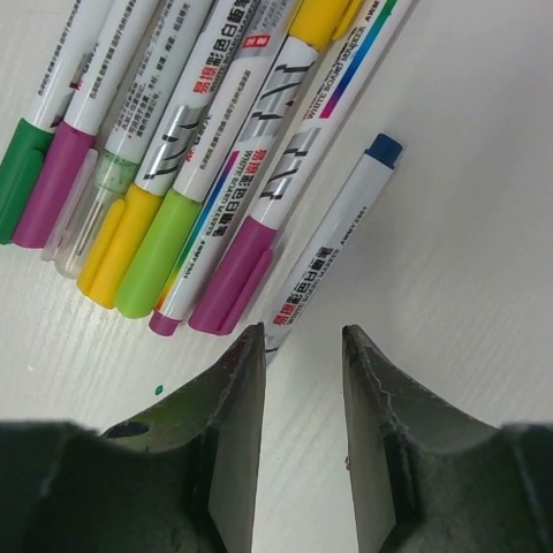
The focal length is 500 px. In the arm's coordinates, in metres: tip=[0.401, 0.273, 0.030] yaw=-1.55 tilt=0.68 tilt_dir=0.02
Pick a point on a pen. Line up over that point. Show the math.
Pen: pixel (248, 258)
Where the gripper would land: (304, 316)
Gap right in the image: about -0.018 m
Gap up in the image: about 0.021 m
Image right, in the arm's axes = (cos(yaw), sin(yaw)) = (cos(-1.55), sin(-1.55)) = (0.021, -1.000)
Image up, in the arm's axes = (-sin(yaw), cos(yaw)) = (1.000, 0.021)
Move = gap right * image right + gap up * image up = -0.018 * (0.021, -1.000) + 0.021 * (1.000, 0.021) = (0.021, 0.018) m
New position = tip + move = (0.401, 0.273) + (0.021, 0.018) = (0.422, 0.291) m
Length of the move = sqrt(0.021^2 + 0.018^2) = 0.028 m
Already lined up (within 0.02 m)? 0.028 >= 0.02, so no
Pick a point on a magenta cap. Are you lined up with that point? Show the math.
Magenta cap: pixel (72, 144)
Where the gripper would land: (304, 316)
Gap right in the image: about -0.069 m
Gap up in the image: about 0.056 m
Image right, in the arm's axes = (cos(yaw), sin(yaw)) = (cos(-1.55), sin(-1.55)) = (0.021, -1.000)
Image up, in the arm's axes = (-sin(yaw), cos(yaw)) = (1.000, 0.021)
Move = gap right * image right + gap up * image up = -0.069 * (0.021, -1.000) + 0.056 * (1.000, 0.021) = (0.055, 0.070) m
New position = tip + move = (0.401, 0.273) + (0.055, 0.070) = (0.456, 0.343) m
Length of the move = sqrt(0.055^2 + 0.070^2) = 0.089 m
Lined up (within 0.02 m)? 0.089 >= 0.02, so no
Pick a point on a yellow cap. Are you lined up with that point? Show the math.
Yellow cap: pixel (133, 212)
Where the gripper would land: (304, 316)
Gap right in the image: about -0.052 m
Gap up in the image: about 0.036 m
Image right, in the arm's axes = (cos(yaw), sin(yaw)) = (cos(-1.55), sin(-1.55)) = (0.021, -1.000)
Image up, in the arm's axes = (-sin(yaw), cos(yaw)) = (1.000, 0.021)
Move = gap right * image right + gap up * image up = -0.052 * (0.021, -1.000) + 0.036 * (1.000, 0.021) = (0.035, 0.053) m
New position = tip + move = (0.401, 0.273) + (0.035, 0.053) = (0.436, 0.326) m
Length of the move = sqrt(0.035^2 + 0.053^2) = 0.064 m
Lined up (within 0.02 m)? 0.064 >= 0.02, so no
